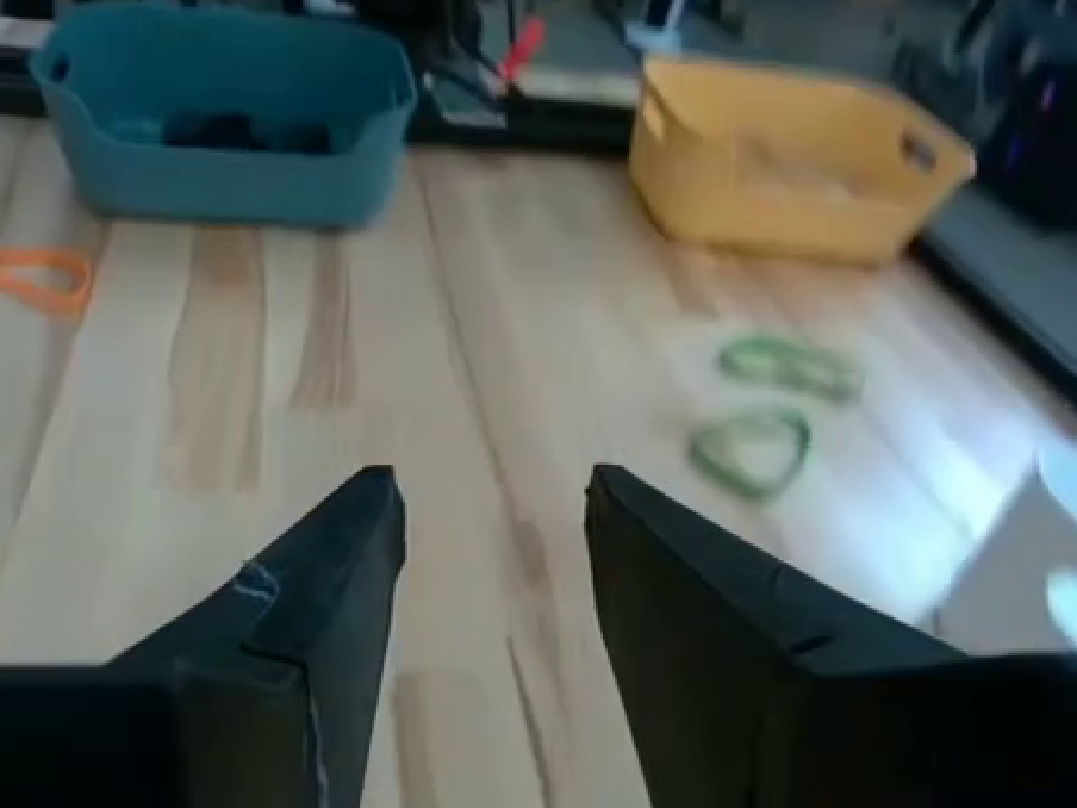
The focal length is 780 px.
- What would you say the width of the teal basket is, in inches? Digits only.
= 7.4
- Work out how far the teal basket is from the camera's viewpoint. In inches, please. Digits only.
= 20.6
